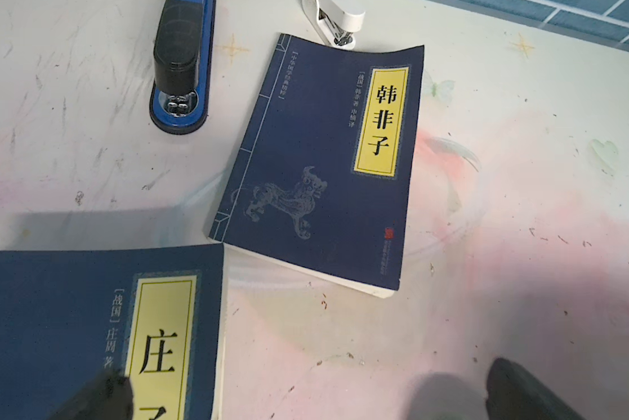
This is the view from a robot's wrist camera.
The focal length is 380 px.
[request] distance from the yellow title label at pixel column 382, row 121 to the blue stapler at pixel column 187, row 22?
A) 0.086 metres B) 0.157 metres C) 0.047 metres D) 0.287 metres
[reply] B
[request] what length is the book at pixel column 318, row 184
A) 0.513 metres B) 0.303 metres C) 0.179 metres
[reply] C
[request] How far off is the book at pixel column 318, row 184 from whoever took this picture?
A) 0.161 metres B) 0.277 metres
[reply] B
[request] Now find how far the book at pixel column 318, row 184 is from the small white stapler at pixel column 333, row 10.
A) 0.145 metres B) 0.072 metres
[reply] A
